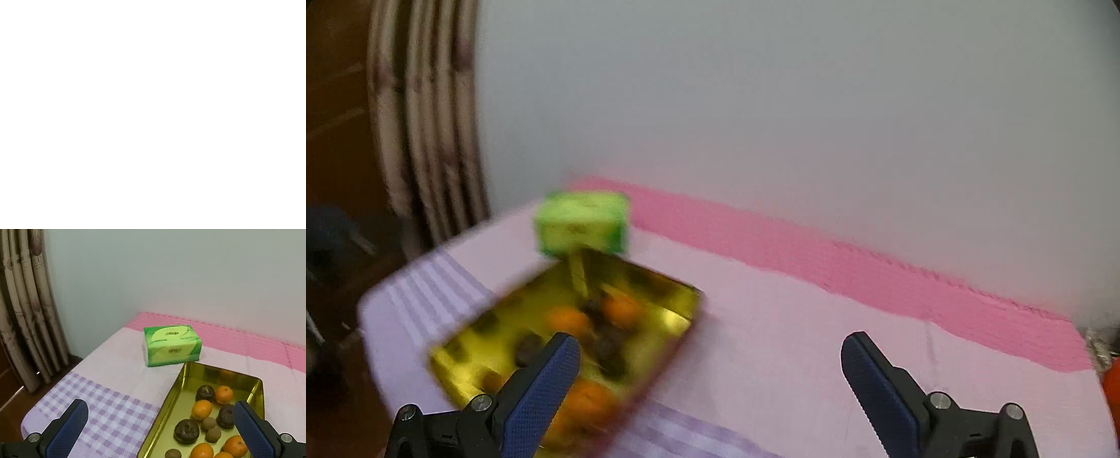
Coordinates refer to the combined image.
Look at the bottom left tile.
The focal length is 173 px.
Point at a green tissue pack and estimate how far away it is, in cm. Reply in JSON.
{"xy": [172, 348], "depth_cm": 40.1}
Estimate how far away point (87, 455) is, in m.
0.234
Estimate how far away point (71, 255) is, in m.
0.653
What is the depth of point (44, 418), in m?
0.282
